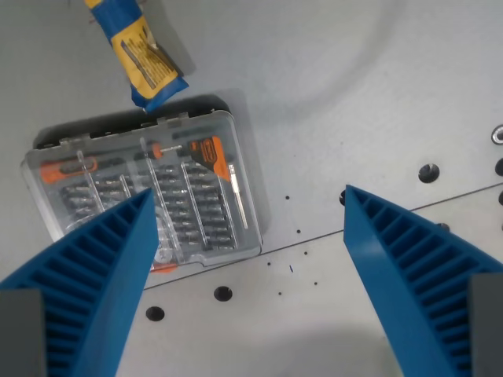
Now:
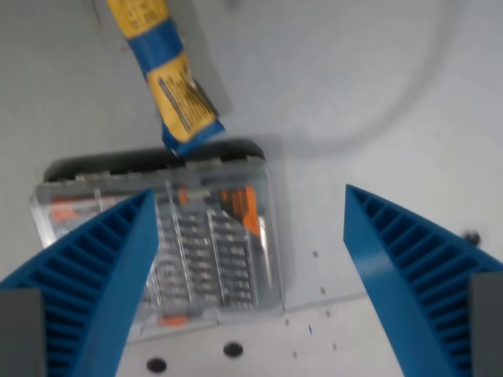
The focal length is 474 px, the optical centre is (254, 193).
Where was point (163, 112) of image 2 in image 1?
[128, 73]
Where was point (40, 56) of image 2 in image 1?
[17, 34]
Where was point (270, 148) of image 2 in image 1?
[233, 101]
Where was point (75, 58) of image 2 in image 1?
[47, 33]
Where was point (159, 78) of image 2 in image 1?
[122, 42]
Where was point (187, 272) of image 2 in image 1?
[169, 221]
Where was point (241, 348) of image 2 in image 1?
[230, 291]
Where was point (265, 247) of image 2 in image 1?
[237, 192]
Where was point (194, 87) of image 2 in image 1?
[155, 48]
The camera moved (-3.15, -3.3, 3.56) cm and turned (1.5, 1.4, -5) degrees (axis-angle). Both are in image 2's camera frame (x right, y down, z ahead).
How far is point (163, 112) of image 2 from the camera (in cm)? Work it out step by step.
Same point in image 1: (128, 73)
Lens distortion: small
Corrected for the turn = (128, 73) rotated by (-1.5, -1.4, 5) degrees = (127, 74)
Disparity in y = 74 − 112 = -38 px
Pixels from centre = 74 − 193 = -119 px
Depth = (focal length × move down − pixels from centre × move ahead) ÷ disparity = (474 × (-3.3) − (-119) × 3.56) ÷ (-38) = (-1564.2 − (-423.64)) ÷ (-38) = -1140.56 ÷ (-38) = 30.0 cm
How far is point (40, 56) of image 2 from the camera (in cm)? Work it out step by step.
Same point in image 1: (17, 34)
Lens distortion: small
Corrected for the turn = (17, 34) rotated by (-1.5, -1.4, 5) degrees = (19, 25)
Disparity in y = 25 − 56 = -31 px
Pixels from centre = 25 − 193 = -168 px
Depth = (focal length × move down − pixels from centre × move ahead) ÷ disparity = (474 × (-3.3) − (-168) × 3.56) ÷ (-31) = (-1564.2 − (-598.08)) ÷ (-31) = -966.12 ÷ (-31) = 31.2 cm
